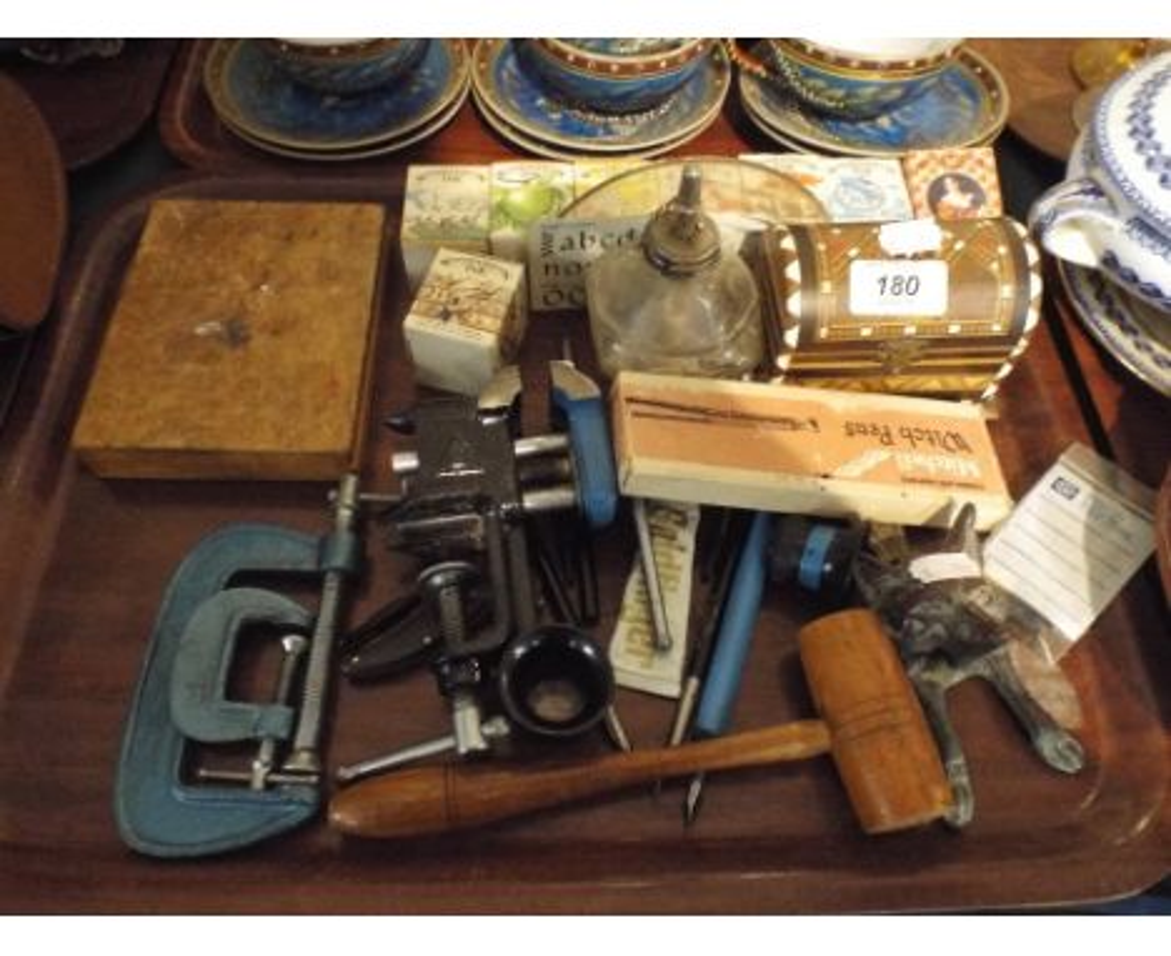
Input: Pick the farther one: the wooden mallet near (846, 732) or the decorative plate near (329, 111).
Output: the decorative plate
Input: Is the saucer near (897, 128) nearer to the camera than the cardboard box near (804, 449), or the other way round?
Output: the cardboard box
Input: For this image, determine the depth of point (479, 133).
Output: 0.750 m
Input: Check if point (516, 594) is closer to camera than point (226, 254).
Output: yes
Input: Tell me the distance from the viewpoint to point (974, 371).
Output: 0.637 m
